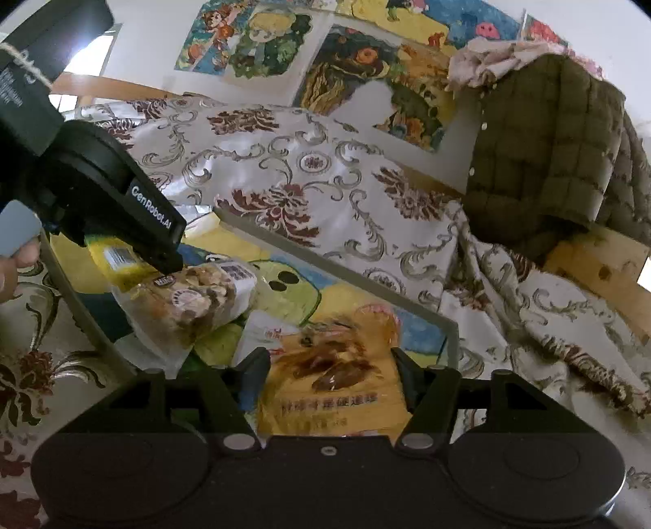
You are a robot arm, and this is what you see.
Compute the depth of point <298, 99> in camera coordinates. Roughly is fine. Answer: It's roughly 37in from the lens.
In this picture, how far from the camera is point <317, 371>? Roughly is fine. Answer: Around 5in.
What's the 3D distance point <317, 371> to point <529, 195>? Roughly is fine. Answer: I get 27in.
How far away from the viewer does point <187, 116> sit? Roughly is fine. Answer: It's 21in away.
Point <529, 195> nearer to the lens than point <419, 312>? True or false? Answer: false
What's the camera's distance to point <302, 78>? Roughly is fine. Answer: The camera is 36in from point <302, 78>.
